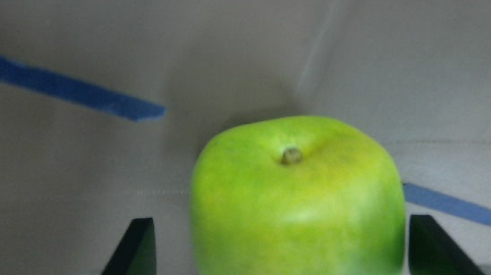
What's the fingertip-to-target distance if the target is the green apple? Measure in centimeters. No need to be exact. 3 cm in a straight line.
